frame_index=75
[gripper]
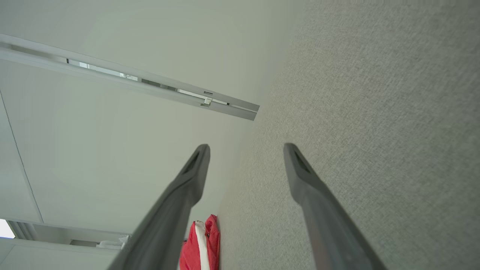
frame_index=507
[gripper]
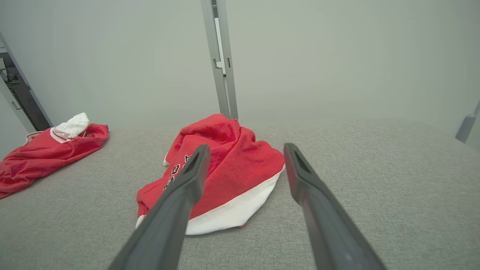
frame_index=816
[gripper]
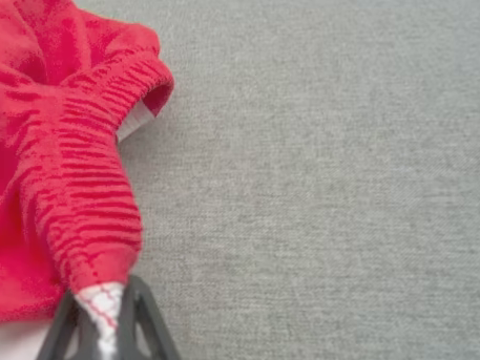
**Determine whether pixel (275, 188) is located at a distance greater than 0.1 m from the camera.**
yep

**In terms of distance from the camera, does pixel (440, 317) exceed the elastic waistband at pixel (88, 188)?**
yep

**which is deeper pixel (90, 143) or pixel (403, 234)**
pixel (403, 234)

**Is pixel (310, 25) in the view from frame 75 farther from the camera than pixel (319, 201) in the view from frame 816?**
yep

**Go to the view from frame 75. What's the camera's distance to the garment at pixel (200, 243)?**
0.498 m

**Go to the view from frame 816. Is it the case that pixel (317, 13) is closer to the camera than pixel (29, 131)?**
nope

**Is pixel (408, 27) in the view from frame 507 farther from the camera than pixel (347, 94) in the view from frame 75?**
yep

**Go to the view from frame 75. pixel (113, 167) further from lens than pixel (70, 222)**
nope

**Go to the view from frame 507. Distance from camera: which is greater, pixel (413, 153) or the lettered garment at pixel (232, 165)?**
pixel (413, 153)

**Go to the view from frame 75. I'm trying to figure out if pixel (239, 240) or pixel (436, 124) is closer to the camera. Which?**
pixel (436, 124)

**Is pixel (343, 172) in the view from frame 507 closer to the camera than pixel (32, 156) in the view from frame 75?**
yep

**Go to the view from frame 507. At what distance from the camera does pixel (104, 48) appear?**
0.747 m

